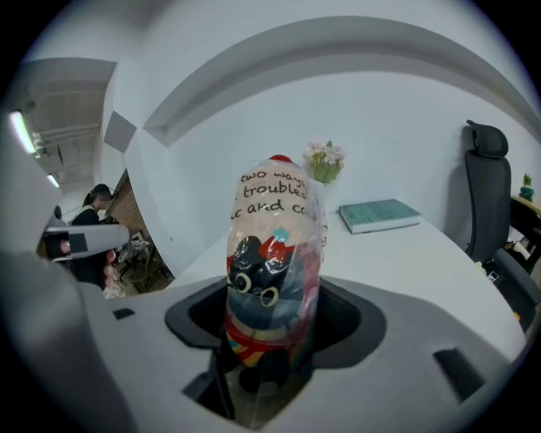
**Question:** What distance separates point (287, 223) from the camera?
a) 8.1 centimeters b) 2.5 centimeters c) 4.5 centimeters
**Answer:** a

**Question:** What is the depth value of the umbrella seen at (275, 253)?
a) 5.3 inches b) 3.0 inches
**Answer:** b

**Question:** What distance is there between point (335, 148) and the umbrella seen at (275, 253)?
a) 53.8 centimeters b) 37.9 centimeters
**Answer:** b

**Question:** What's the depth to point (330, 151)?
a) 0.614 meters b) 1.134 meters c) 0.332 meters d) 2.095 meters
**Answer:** c

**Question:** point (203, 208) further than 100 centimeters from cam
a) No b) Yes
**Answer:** a

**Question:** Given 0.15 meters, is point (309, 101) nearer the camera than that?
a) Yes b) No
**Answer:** b

